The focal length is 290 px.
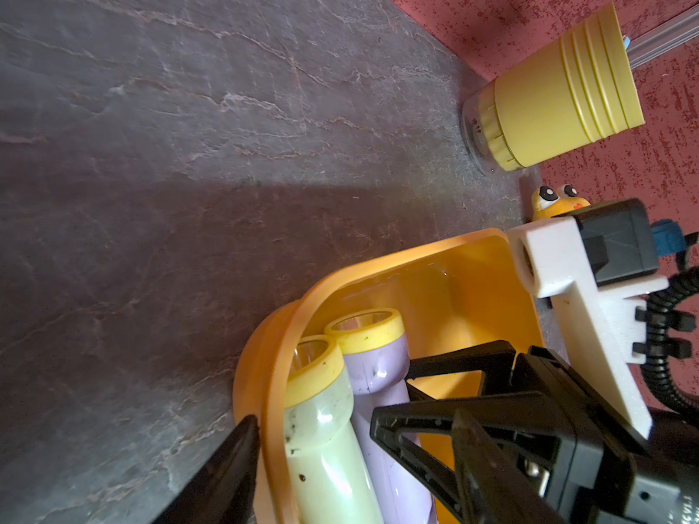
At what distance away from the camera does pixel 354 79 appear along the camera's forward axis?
248 mm

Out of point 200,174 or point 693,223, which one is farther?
point 693,223

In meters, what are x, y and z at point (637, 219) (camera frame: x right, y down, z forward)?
(0.116, -0.016, 0.114)

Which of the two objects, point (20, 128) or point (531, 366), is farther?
point (531, 366)

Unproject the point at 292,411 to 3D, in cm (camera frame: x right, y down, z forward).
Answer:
(-2.2, 5.4, 11.4)

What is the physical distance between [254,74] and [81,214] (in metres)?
0.121

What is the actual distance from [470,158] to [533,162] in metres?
0.074

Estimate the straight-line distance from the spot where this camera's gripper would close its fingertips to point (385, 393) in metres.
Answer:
0.060

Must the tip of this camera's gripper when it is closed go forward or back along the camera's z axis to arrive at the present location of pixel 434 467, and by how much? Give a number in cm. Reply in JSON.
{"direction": "forward", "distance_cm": 3.8}

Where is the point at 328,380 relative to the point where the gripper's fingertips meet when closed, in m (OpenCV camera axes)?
(-0.011, -0.004, 0.027)

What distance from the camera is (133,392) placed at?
121mm

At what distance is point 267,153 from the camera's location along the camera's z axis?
180 mm

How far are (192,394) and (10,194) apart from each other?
3.83 inches

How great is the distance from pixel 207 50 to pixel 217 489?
0.636 feet

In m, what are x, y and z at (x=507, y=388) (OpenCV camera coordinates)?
(0.098, 0.073, 0.179)

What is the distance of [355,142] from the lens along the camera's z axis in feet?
0.771

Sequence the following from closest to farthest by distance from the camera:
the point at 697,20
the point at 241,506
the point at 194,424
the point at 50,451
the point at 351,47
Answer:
the point at 241,506
the point at 50,451
the point at 194,424
the point at 351,47
the point at 697,20

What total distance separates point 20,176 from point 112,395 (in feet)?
0.273

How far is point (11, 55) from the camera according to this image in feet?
0.376

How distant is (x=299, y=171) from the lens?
0.194 meters

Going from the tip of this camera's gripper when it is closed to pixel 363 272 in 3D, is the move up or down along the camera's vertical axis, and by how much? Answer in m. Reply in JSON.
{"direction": "up", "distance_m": 0.046}

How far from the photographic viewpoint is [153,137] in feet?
0.464

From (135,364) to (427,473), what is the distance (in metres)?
0.134

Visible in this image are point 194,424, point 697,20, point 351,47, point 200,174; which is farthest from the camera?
point 697,20

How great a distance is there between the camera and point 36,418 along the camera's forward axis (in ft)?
0.339

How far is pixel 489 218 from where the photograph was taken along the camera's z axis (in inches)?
14.92

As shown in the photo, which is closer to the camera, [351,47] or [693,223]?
[351,47]
